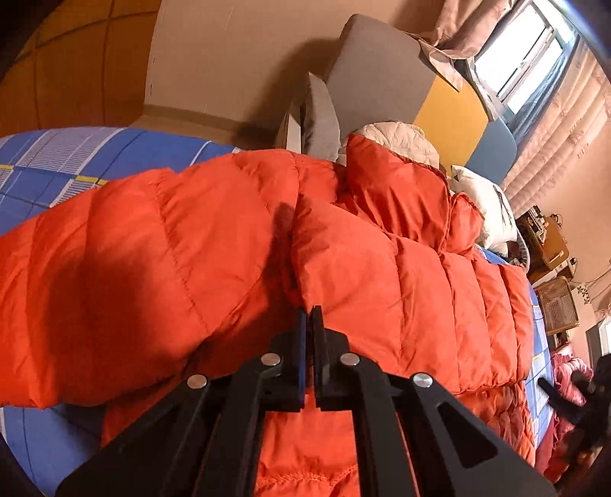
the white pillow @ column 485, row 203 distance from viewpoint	655 mm
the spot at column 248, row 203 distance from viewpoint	161 mm
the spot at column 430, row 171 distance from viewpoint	224 mm
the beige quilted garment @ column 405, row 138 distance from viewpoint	650 mm
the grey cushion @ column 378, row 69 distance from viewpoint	617 mm
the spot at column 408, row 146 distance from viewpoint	667 mm
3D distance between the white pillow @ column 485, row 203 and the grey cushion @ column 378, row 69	618 mm
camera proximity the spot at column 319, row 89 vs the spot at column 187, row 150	the spot at column 187, row 150
